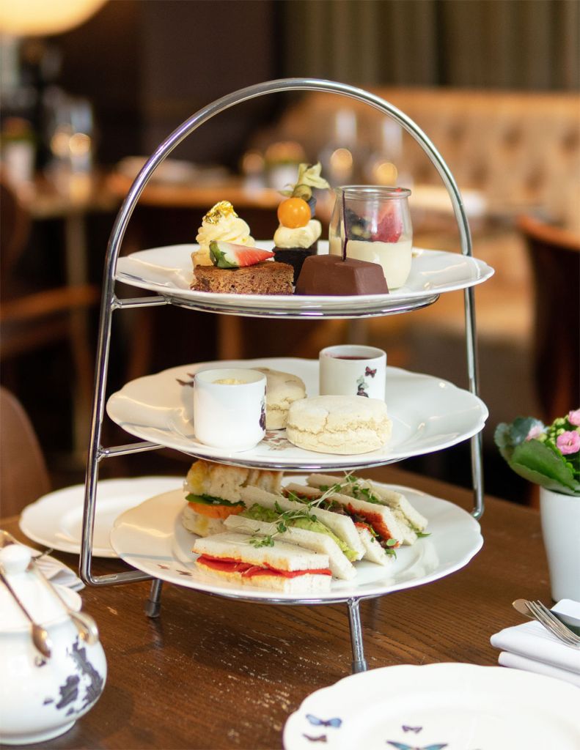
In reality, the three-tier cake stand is 277mm wide.
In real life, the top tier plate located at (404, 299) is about 257mm long.
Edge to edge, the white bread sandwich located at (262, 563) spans 30mm.
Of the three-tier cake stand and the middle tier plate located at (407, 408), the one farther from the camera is the middle tier plate.
